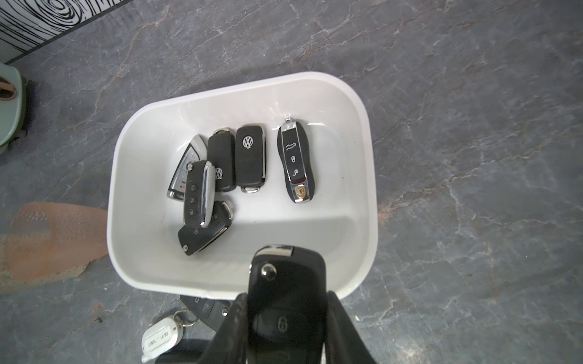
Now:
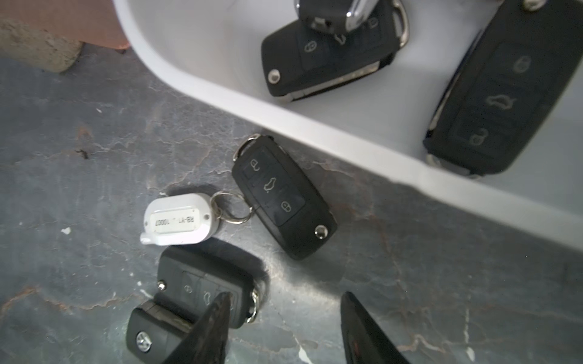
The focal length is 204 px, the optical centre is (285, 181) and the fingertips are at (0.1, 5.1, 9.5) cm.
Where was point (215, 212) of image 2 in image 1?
[178, 323]
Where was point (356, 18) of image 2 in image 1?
[205, 223]
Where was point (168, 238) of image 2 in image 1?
[157, 351]
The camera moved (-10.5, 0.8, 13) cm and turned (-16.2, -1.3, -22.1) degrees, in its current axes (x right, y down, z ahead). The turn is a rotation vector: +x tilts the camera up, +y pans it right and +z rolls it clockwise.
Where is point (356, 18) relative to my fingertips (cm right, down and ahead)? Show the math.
Match in image 1: (205, 223)
Lens distortion: small
Corrected for the turn = (205, 223) rotated by (16.2, 1.3, 22.1) degrees = (211, 134)
Parallax in x = 211 - 356 = -145 px
Pixels from centre = 211 - 285 = -74 px
Depth = (focal length * move right - pixels from centre * move ahead) / parallax = (204 * (-10.5) - (-74) * 13) / (-145) = (-2142 - (-962)) / (-145) = -1180 / (-145) = 8.1 cm
Right of the camera ~ 2.8 cm
Down from the camera ~ -6.1 cm
Offset = (right, down, depth) - fingertips = (2.8, -6.1, 8.1) - (0.1, 5.1, 9.5) = (2.7, -11.2, -1.4) cm
Is that point where the fingertips would close? no
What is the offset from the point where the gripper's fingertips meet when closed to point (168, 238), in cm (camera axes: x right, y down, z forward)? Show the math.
Match in image 1: (157, 351)
Lens distortion: small, but non-square pixels can throw off triangulation
Estimated depth ~ 13.3 cm
Right of the camera ~ -7.6 cm
Down from the camera ~ 3.5 cm
Offset = (right, down, depth) - fingertips = (-7.6, 3.5, 13.3) - (0.1, 5.1, 9.5) = (-7.7, -1.6, 3.8) cm
Is that point where the fingertips would close? no
